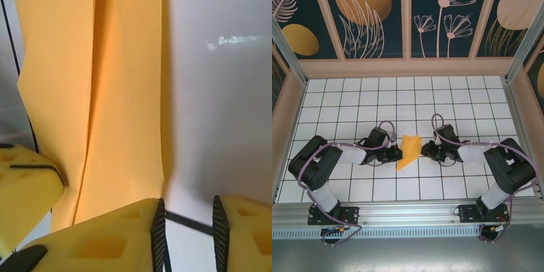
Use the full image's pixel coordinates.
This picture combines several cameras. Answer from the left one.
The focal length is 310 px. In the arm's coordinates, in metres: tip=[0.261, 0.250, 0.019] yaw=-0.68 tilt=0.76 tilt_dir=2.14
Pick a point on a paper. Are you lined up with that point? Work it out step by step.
Paper: pixel (104, 63)
Where the gripper would land, going straight down: (205, 202)
Error right in the picture ≈ -0.042 m
Error up in the picture ≈ 0.042 m
Picture right, in the arm's axes = (cos(yaw), sin(yaw)) = (cos(-0.68), sin(-0.68)) = (0.778, -0.629)
Picture up, in the arm's axes = (-sin(yaw), cos(yaw)) = (0.629, 0.778)
Move = error right * picture right + error up * picture up = -0.042 * (0.778, -0.629) + 0.042 * (0.629, 0.778) = (-0.006, 0.059) m
Goal = tip + move = (0.261, 0.250) + (-0.006, 0.059) = (0.255, 0.309) m
Distance to move = sqrt((-0.006)^2 + 0.059^2) = 0.059 m
Lined up (within 0.02 m)? 0.059 >= 0.02, so no
